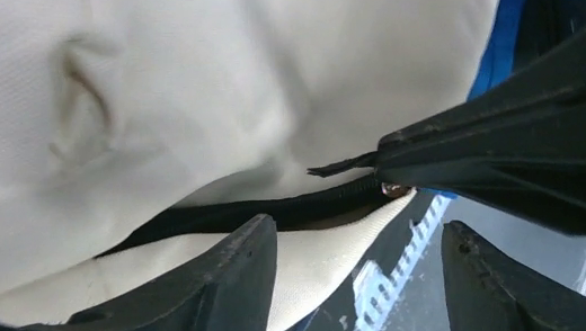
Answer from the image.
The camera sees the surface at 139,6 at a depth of 13 cm.
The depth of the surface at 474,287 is 10 cm.
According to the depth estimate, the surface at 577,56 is 12 cm from the camera.
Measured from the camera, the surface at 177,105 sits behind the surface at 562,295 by 7 cm.
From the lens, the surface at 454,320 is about 12 cm away.
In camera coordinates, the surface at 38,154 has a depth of 13 cm.
